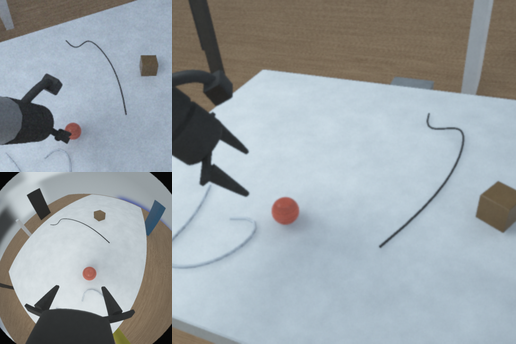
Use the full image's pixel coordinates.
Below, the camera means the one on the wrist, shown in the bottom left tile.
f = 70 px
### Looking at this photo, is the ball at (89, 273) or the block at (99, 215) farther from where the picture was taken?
block

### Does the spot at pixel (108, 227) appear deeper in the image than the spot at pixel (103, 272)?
Yes

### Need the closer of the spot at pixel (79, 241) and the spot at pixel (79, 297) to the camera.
spot at pixel (79, 297)

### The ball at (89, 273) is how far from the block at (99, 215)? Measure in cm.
27.5

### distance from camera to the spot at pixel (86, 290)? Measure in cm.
18.0

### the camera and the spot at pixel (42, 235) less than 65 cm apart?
Yes

